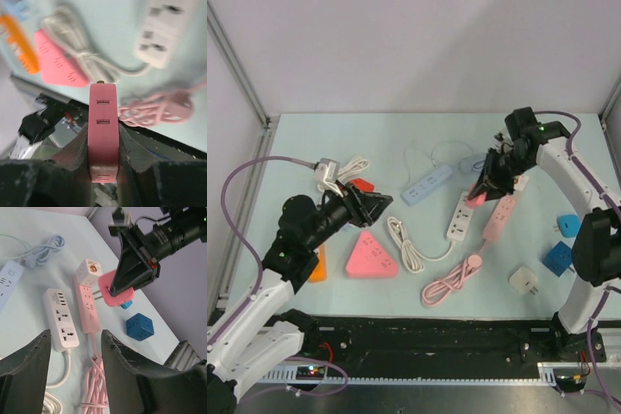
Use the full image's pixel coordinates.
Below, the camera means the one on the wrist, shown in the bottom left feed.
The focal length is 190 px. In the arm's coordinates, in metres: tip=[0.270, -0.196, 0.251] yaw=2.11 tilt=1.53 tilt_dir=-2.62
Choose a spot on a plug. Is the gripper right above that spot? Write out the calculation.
Plug: at (123, 296)
Going straight down, the gripper lands at: (3, 396)
Gap right in the picture ~ 0.133 m
Gap up in the picture ~ 0.148 m
Picture right, in the arm's axes = (cos(yaw), sin(yaw)) = (cos(2.11), sin(2.11)) = (-0.513, 0.858)
Picture up, in the arm's axes = (-sin(yaw), cos(yaw)) = (-0.858, -0.513)
Move = gap right * picture right + gap up * picture up = 0.133 * (-0.513, 0.858) + 0.148 * (-0.858, -0.513) = (-0.195, 0.038) m
Goal = tip + move = (0.270, -0.196) + (-0.195, 0.038) = (0.075, -0.158) m
Distance to move = sqrt((-0.195)**2 + 0.038**2) = 0.199 m
Lined up (within 0.02 m)? 0.199 >= 0.02, so no
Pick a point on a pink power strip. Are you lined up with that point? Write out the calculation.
Pink power strip: at (86, 304)
Going straight down, the gripper lands at: (3, 396)
Gap right in the picture ~ 0.161 m
Gap up in the picture ~ 0.254 m
Picture right, in the arm's axes = (cos(yaw), sin(yaw)) = (cos(2.11), sin(2.11)) = (-0.513, 0.858)
Picture up, in the arm's axes = (-sin(yaw), cos(yaw)) = (-0.858, -0.513)
Move = gap right * picture right + gap up * picture up = 0.161 * (-0.513, 0.858) + 0.254 * (-0.858, -0.513) = (-0.301, 0.008) m
Goal = tip + move = (0.270, -0.196) + (-0.301, 0.008) = (-0.031, -0.188) m
Distance to move = sqrt((-0.301)**2 + 0.008**2) = 0.301 m
Lined up (within 0.02 m)? 0.301 >= 0.02, so no
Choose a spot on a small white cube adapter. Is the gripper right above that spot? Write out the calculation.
Small white cube adapter: at (88, 272)
Going straight down, the gripper lands at: (3, 396)
Gap right in the picture ~ 0.131 m
Gap up in the picture ~ 0.311 m
Picture right, in the arm's axes = (cos(yaw), sin(yaw)) = (cos(2.11), sin(2.11)) = (-0.513, 0.858)
Picture up, in the arm's axes = (-sin(yaw), cos(yaw)) = (-0.858, -0.513)
Move = gap right * picture right + gap up * picture up = 0.131 * (-0.513, 0.858) + 0.311 * (-0.858, -0.513) = (-0.334, -0.047) m
Goal = tip + move = (0.270, -0.196) + (-0.334, -0.047) = (-0.064, -0.243) m
Distance to move = sqrt((-0.334)**2 + (-0.047)**2) = 0.337 m
Lined up (within 0.02 m)? 0.337 >= 0.02, so no
